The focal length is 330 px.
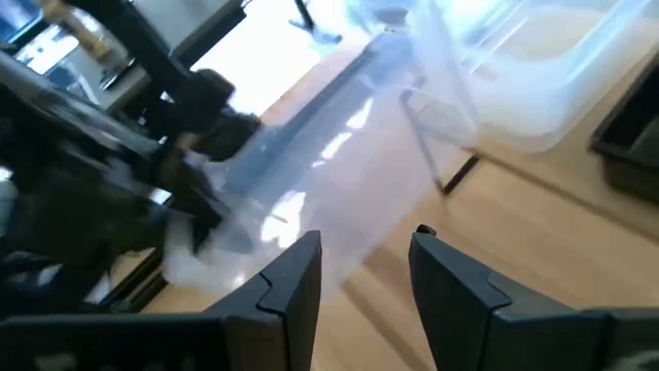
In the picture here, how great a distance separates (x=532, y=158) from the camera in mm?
282

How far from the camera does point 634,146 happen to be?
0.252 m

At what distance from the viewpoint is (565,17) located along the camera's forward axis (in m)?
0.342

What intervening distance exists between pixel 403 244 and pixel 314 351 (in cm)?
17.6

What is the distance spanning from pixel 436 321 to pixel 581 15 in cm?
39.3

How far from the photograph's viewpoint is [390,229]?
465mm

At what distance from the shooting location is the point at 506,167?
300 mm

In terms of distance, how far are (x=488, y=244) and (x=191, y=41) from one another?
2.498ft

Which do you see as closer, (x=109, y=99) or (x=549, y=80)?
(x=549, y=80)

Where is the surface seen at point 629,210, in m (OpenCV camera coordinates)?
(0.207, 0.017, 0.233)

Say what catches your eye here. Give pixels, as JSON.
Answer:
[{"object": "basket", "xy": [308, 186]}]

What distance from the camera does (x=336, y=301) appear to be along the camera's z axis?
44.1 cm

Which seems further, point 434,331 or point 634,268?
point 634,268

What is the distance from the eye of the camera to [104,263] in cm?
20.3

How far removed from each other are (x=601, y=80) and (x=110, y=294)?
743 millimetres

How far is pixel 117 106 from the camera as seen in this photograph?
762 millimetres

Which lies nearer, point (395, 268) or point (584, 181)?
point (584, 181)

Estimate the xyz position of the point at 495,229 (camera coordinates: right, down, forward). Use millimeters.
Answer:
(196, 52, 409)
